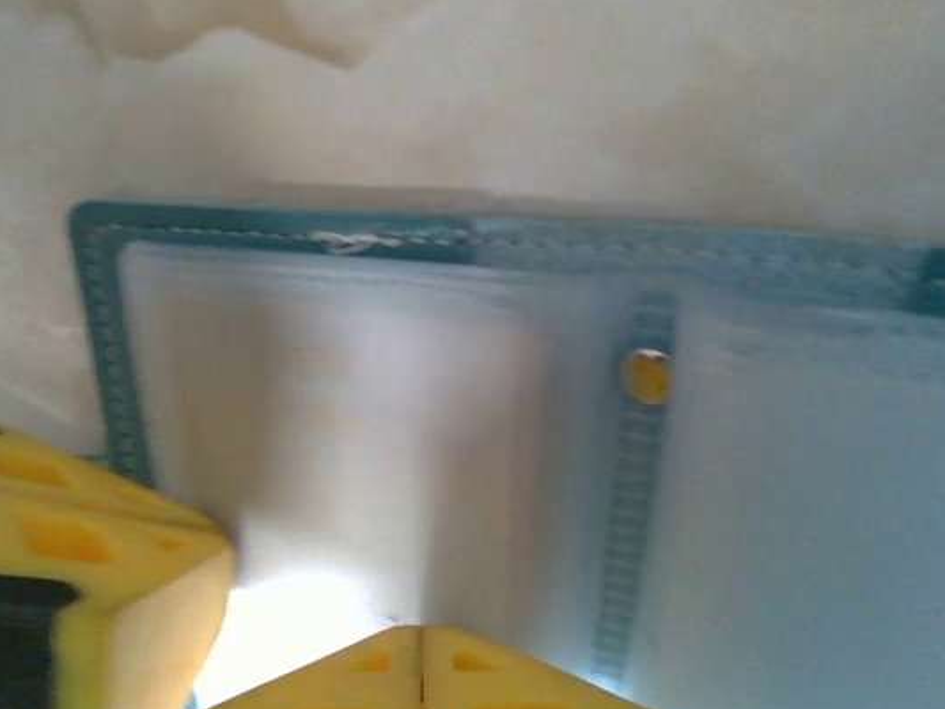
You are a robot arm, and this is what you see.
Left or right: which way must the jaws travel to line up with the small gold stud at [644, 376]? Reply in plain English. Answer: In this image, the small gold stud at [644, 376] sits on the gripper's right.
